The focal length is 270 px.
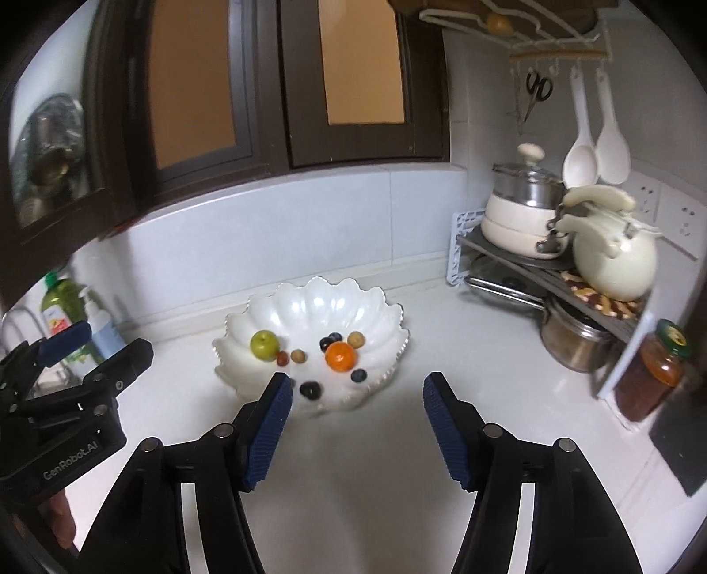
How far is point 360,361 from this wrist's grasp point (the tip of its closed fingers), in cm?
27.4

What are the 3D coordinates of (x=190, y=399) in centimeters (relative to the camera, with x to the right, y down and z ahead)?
(-26.2, 15.0, 35.0)

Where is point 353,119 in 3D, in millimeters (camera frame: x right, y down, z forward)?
(-8, -368, 454)

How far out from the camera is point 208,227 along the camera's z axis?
411 millimetres

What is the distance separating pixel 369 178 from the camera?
0.46 metres

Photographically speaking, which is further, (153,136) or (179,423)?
(153,136)

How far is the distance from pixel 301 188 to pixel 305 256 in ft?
0.43

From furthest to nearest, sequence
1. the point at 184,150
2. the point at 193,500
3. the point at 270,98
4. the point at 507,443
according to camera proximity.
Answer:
1. the point at 184,150
2. the point at 270,98
3. the point at 193,500
4. the point at 507,443

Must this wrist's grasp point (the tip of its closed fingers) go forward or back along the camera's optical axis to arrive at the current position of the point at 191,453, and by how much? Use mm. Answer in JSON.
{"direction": "back", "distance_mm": 67}

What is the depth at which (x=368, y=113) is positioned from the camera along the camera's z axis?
18.02 inches

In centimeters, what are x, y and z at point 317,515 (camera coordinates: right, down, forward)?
(-4.2, 22.1, 22.0)

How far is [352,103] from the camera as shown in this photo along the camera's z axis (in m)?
0.44

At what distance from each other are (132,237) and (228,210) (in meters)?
0.20

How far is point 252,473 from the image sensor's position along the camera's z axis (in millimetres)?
62

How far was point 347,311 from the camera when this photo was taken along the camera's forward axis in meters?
0.47

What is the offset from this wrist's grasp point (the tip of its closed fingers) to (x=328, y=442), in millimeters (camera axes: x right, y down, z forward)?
(-36, 131, 170)

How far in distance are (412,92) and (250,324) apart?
22.24 inches

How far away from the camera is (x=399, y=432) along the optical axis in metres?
0.30

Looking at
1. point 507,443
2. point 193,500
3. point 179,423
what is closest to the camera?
point 507,443

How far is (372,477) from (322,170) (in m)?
0.51

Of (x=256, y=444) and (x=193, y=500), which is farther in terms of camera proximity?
(x=193, y=500)

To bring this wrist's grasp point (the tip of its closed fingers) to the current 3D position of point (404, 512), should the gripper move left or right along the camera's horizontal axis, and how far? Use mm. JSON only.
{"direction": "right", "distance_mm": 48}

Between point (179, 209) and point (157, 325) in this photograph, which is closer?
point (179, 209)

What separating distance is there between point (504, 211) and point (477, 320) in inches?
8.06

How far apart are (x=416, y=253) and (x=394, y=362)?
1.057 ft

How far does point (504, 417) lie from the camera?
0.981ft

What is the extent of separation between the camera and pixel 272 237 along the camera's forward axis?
0.46 meters
